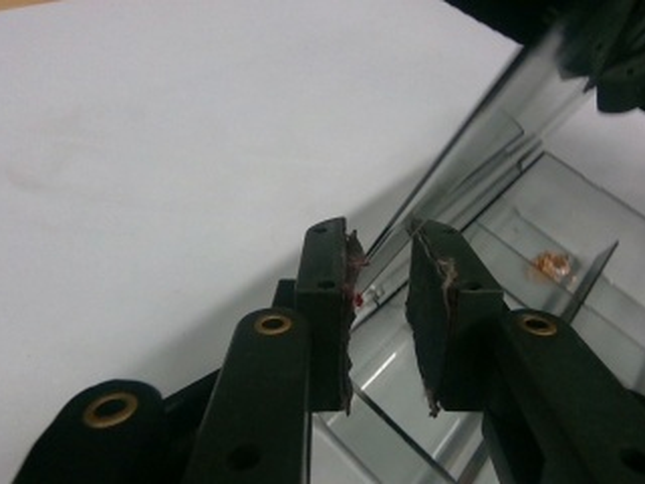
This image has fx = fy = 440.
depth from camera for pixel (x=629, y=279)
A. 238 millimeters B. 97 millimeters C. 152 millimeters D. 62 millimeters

A

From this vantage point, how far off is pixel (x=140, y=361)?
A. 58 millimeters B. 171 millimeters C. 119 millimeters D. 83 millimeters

B

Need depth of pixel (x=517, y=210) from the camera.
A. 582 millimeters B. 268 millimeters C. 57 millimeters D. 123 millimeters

B

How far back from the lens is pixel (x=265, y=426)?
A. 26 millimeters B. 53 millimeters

B

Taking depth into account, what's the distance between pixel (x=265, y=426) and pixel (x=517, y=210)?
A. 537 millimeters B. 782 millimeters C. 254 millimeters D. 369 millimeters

C

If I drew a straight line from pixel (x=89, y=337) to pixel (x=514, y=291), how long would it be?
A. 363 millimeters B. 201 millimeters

B

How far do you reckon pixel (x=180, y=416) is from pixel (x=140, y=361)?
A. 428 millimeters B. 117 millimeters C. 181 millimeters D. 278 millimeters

B

